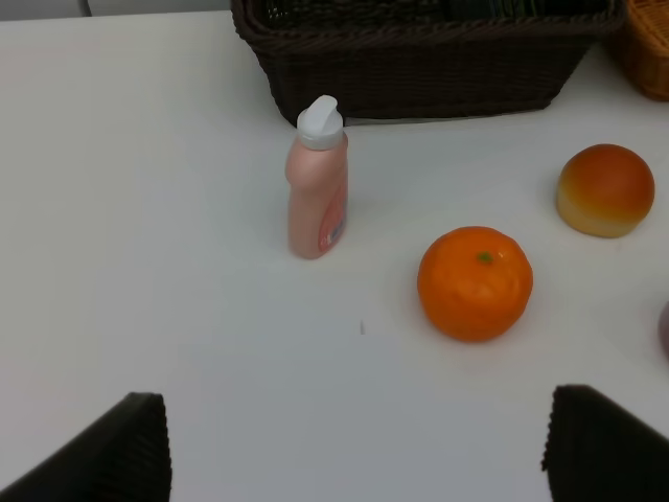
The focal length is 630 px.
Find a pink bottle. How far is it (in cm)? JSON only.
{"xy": [317, 166], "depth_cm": 39.0}
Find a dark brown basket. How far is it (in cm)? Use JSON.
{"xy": [389, 56], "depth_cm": 47.2}
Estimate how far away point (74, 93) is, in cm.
54.6
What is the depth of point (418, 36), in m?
0.453
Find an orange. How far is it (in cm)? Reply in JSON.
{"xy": [475, 272], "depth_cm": 38.6}
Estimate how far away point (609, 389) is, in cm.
39.8
